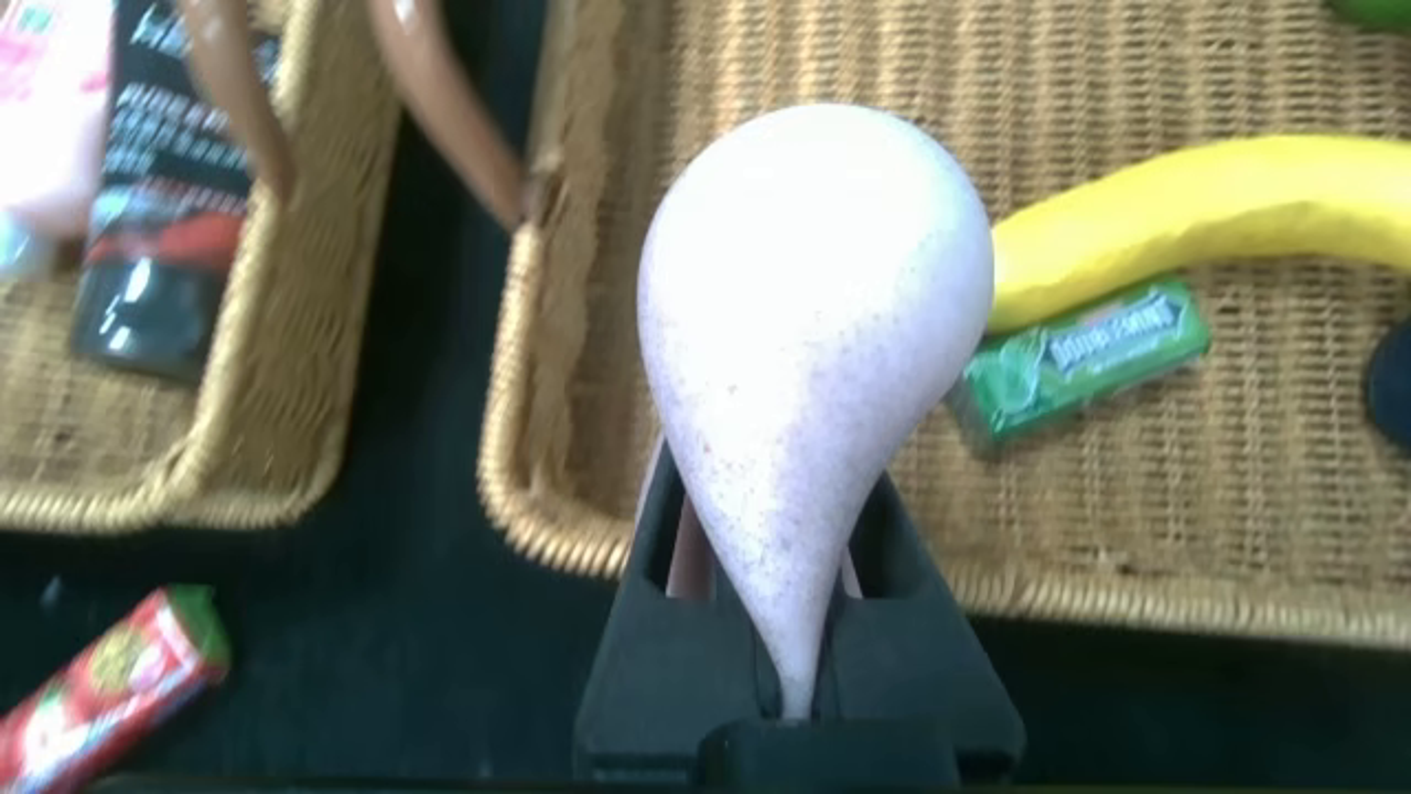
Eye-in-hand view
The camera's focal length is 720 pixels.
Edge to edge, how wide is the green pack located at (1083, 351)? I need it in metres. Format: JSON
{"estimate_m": 0.028}
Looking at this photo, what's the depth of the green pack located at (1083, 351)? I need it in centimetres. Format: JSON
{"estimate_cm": 23.2}
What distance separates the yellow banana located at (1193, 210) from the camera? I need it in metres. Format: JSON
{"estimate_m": 0.222}
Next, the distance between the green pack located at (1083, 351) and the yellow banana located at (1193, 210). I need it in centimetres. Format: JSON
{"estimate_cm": 5.4}
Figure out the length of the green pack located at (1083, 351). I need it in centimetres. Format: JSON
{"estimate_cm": 8.4}
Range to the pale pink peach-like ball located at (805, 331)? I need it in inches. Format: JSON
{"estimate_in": 3.0}
